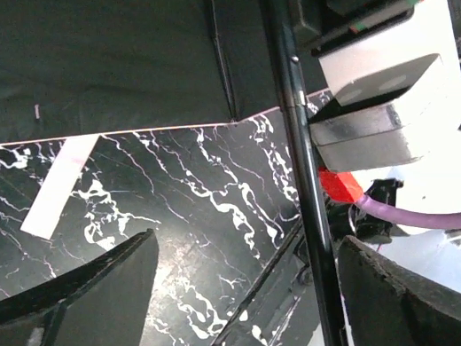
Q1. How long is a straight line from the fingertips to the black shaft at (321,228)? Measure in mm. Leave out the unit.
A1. 31

